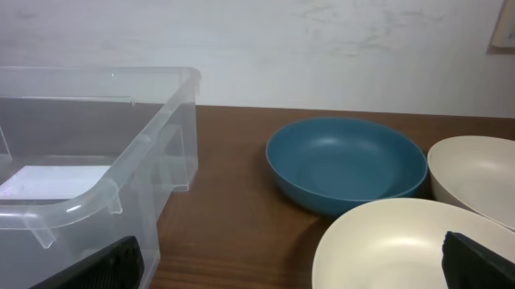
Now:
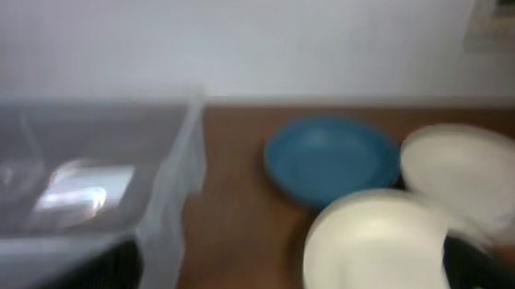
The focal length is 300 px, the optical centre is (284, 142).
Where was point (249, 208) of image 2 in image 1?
[243, 210]
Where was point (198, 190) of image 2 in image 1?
[184, 189]
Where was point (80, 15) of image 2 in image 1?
[75, 3]
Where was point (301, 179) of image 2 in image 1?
[306, 180]
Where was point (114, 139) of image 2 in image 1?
[93, 127]
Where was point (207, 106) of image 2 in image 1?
[204, 107]
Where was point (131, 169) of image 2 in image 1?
[110, 164]
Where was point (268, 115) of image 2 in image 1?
[270, 118]
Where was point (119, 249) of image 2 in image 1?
on the gripper
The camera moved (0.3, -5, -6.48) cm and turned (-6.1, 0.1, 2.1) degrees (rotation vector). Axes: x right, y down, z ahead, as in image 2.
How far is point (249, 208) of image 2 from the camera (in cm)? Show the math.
In image 1: (243, 210)
Lens distortion: small
With the camera's turn undone = (243, 210) rotated by (6.1, -0.1, -2.1) degrees = (245, 179)
Parallax in y = 179 - 208 = -29 px
Pixels from centre = 179 - 142 = 37 px
Depth = (focal length × move down - pixels from centre × move ahead) / parallax = (300 × (-5) - 37 × (-6.48)) / (-29) = (-1500 - (-239.76)) / (-29) = -1260.24 / (-29) = 43.5 cm
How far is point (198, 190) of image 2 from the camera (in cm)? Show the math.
In image 1: (184, 189)
Lens distortion: small
With the camera's turn undone = (184, 189) rotated by (6.1, -0.1, -2.1) degrees = (186, 160)
Parallax in y = 160 - 190 = -30 px
Pixels from centre = 160 - 142 = 18 px
Depth = (focal length × move down - pixels from centre × move ahead) / parallax = (300 × (-5) - 18 × (-6.48)) / (-30) = (-1500 - (-116.64)) / (-30) = -1383.36 / (-30) = 46.1 cm
